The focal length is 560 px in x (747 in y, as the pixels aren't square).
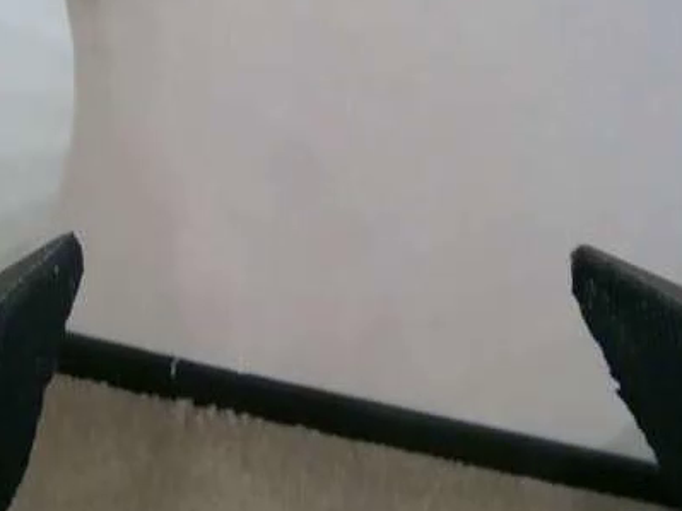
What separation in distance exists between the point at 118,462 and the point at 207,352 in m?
0.14

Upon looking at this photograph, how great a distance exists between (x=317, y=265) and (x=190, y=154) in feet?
0.52

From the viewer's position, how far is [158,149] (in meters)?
0.50

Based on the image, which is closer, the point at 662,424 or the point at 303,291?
the point at 662,424

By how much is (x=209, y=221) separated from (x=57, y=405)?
0.27m

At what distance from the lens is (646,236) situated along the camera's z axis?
1.892 ft

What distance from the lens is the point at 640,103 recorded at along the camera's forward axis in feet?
1.66

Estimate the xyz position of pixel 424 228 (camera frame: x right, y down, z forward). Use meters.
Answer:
(0.079, -0.021, 0.561)

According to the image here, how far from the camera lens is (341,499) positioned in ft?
2.17

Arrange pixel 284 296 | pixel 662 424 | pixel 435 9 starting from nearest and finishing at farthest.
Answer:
pixel 662 424, pixel 435 9, pixel 284 296

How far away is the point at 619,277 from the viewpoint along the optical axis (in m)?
0.11

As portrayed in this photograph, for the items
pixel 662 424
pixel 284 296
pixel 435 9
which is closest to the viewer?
pixel 662 424

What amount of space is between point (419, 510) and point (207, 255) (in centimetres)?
34.5

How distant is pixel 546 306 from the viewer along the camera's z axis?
61.8 cm

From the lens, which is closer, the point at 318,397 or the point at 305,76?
the point at 305,76

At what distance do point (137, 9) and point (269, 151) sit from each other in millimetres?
148

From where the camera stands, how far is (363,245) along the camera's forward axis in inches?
22.42

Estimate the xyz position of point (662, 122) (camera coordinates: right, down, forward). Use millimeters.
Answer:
(271, -86, 515)

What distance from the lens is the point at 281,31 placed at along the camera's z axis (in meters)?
0.45

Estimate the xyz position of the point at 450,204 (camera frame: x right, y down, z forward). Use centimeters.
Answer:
(10.1, -3.7, 54.8)

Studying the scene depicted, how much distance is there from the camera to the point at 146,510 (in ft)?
1.92

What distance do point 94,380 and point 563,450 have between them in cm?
58.4
